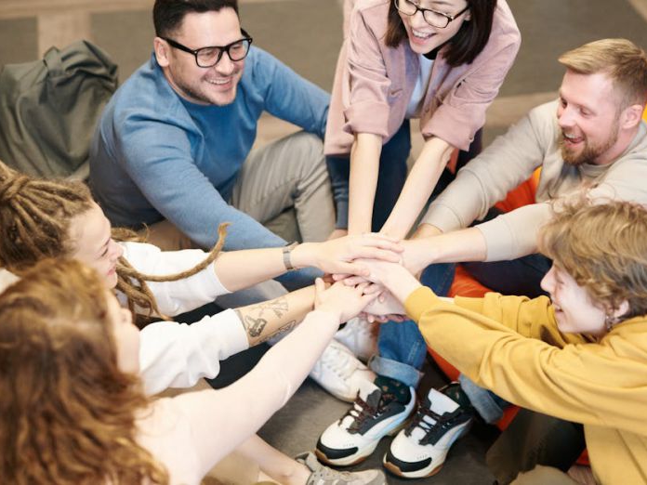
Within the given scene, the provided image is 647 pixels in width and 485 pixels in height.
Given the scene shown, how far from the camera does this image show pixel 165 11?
2.52m

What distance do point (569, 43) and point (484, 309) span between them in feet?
8.41

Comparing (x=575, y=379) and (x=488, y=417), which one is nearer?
(x=575, y=379)

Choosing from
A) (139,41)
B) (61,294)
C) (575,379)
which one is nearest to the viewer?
(61,294)

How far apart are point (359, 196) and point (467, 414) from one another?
67 cm

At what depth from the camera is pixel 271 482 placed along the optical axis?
210 centimetres

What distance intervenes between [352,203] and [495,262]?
0.49m

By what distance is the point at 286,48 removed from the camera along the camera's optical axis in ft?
14.5

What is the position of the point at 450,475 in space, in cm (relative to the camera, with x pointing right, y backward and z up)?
(34, -249, -62)

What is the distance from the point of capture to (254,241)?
251 centimetres

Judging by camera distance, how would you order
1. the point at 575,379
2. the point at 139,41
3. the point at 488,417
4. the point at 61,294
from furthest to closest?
the point at 139,41
the point at 488,417
the point at 575,379
the point at 61,294

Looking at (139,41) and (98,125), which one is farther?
(139,41)

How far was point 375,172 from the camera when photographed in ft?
8.50

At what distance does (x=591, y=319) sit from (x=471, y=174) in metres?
0.80

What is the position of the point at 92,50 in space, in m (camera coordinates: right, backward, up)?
(-0.82, -3.37, 0.68)

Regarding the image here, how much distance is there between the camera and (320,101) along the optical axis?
299 centimetres

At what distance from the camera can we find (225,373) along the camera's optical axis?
9.13ft

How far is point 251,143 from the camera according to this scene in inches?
115

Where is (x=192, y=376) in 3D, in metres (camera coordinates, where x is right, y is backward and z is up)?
(-0.29, -2.08, -0.30)

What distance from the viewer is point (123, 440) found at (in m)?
1.51

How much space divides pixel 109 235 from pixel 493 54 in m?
1.17

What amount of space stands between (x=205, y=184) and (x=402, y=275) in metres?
0.64

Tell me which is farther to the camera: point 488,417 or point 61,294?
point 488,417
